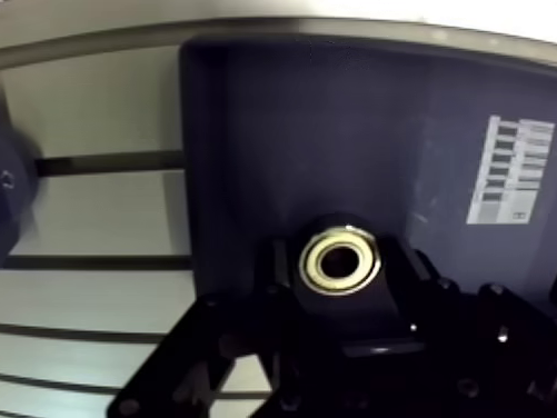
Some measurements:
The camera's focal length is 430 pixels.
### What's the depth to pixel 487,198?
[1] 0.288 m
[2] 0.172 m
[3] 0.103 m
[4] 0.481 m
2

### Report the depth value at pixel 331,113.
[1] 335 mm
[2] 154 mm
2

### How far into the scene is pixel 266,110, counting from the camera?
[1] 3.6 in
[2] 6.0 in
2

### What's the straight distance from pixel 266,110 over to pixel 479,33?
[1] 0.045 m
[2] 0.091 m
2

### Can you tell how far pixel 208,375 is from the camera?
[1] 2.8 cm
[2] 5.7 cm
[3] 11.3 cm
3

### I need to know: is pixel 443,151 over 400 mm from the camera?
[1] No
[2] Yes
1

